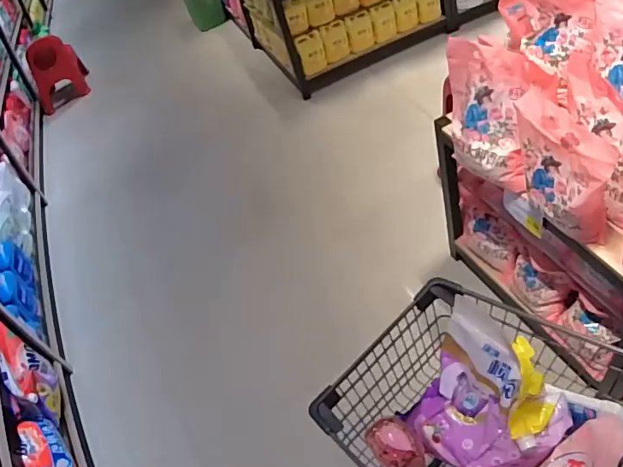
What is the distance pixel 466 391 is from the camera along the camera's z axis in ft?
3.077

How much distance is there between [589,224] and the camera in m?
1.034

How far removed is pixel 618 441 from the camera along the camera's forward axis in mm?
725

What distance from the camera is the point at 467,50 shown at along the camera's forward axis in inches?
45.26

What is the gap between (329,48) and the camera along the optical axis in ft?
8.618

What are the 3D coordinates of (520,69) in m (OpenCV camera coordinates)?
(0.451, -0.359, 1.048)

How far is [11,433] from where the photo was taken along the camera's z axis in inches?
58.09

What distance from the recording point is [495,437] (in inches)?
34.49

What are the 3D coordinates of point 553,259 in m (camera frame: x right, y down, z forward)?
(0.677, 0.085, 1.378)

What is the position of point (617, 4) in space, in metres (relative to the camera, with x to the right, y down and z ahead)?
(0.613, -0.466, 0.868)

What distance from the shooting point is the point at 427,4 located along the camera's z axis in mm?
2817

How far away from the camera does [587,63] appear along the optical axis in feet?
3.173
